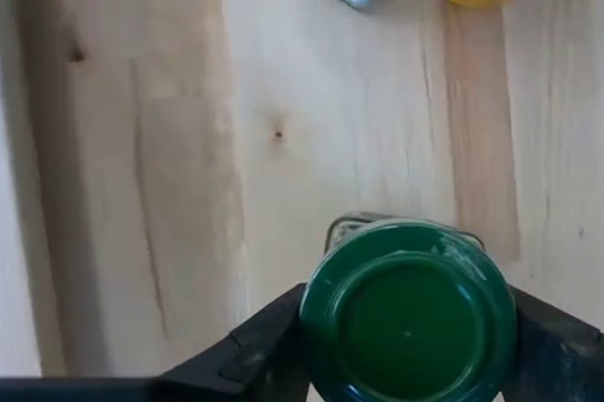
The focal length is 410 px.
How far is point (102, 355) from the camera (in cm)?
19.4
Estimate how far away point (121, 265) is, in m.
0.19
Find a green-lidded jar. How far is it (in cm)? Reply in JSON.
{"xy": [409, 317], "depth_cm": 7.8}
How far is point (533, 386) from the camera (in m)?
0.08
